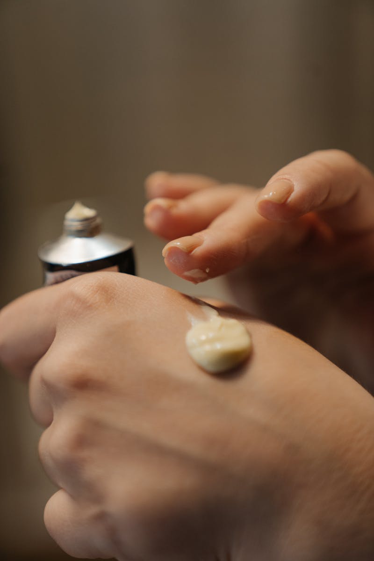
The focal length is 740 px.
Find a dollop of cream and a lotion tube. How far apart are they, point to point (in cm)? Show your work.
Dollop of cream: pixel (219, 344), depth ~ 21.1 cm
Lotion tube: pixel (84, 249), depth ~ 25.4 cm
Gap across the image ~ 5.2 cm
Depth gap = 25.4 - 21.1 = 4.3 cm
Total distance = sqrt(gap across the image**2 + depth gap**2) = sqrt(5.2**2 + 4.3**2) = 6.7 cm
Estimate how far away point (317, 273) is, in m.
0.327
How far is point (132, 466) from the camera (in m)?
0.205
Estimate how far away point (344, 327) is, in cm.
31.7
